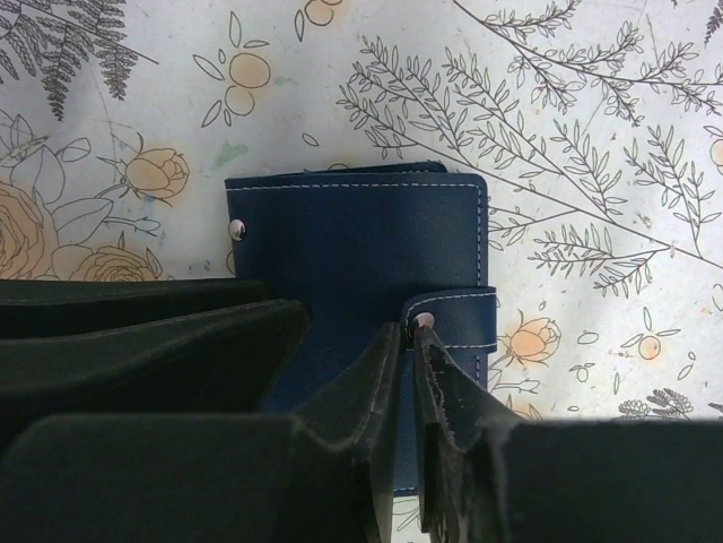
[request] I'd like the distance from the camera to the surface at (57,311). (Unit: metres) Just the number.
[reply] 0.109
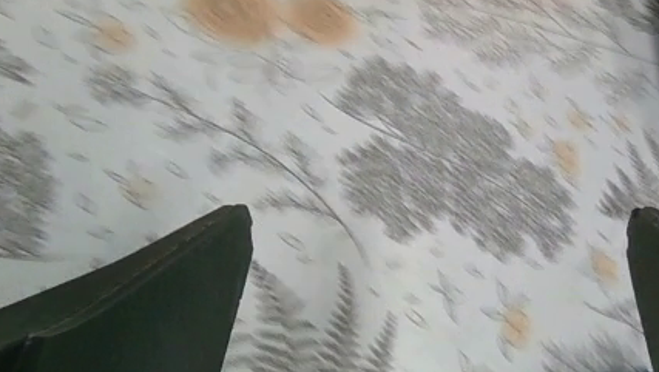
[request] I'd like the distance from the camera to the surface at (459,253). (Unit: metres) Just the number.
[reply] 0.291
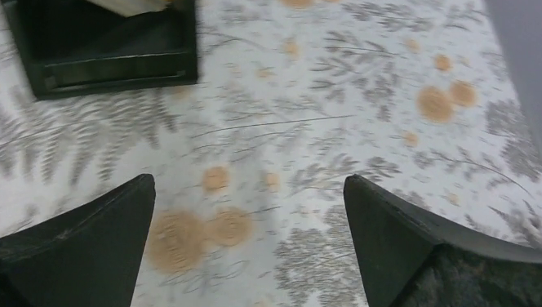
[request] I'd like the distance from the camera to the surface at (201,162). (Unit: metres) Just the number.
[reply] 0.282
